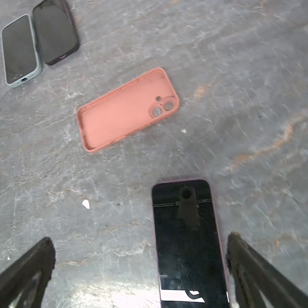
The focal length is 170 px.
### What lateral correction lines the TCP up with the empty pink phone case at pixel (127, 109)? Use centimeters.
Left 1.5 centimeters.

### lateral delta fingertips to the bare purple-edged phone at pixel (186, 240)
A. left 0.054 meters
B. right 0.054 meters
B.

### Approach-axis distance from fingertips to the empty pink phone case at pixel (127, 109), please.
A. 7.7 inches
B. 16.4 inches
A.

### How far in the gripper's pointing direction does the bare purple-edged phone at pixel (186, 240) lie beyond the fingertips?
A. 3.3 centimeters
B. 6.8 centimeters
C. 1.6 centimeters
B.

